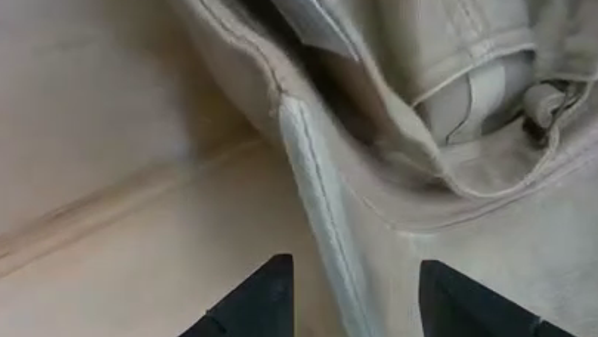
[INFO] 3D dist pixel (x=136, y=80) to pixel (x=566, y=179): 13.6 cm
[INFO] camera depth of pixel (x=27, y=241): 10.5 cm
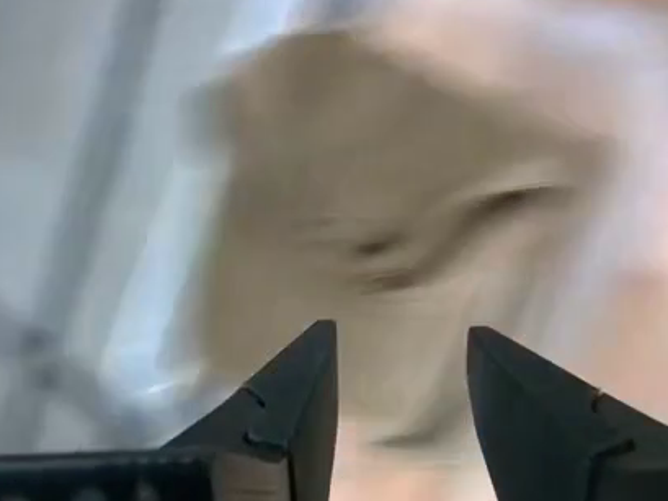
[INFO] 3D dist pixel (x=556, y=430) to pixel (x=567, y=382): 1.2 cm
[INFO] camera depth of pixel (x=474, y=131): 33.5 cm
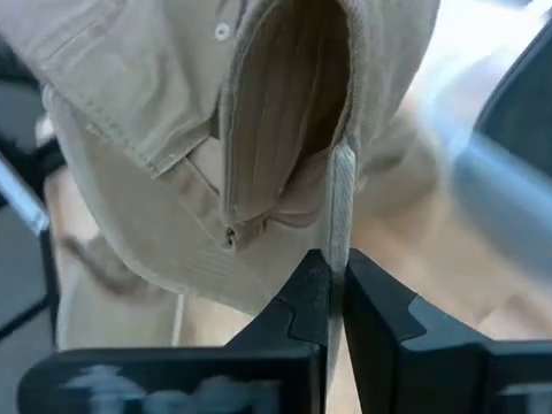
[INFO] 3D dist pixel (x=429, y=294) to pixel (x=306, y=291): 29.1 cm
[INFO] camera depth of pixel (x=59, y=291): 50.2 cm
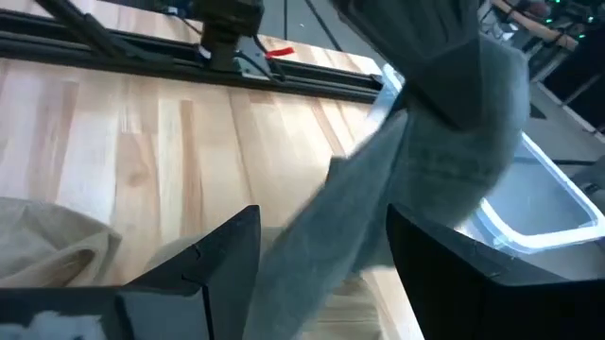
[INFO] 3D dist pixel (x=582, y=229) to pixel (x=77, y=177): 49.5 cm
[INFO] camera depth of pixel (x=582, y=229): 29.6 cm
